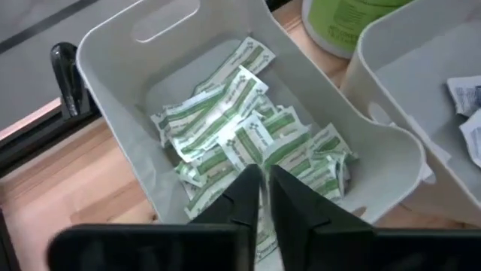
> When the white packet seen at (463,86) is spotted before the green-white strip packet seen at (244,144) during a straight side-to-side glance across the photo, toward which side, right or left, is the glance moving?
left
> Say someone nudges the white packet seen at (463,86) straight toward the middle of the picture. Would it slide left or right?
left
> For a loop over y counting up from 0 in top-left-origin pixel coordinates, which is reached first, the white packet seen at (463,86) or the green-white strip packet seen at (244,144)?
the white packet
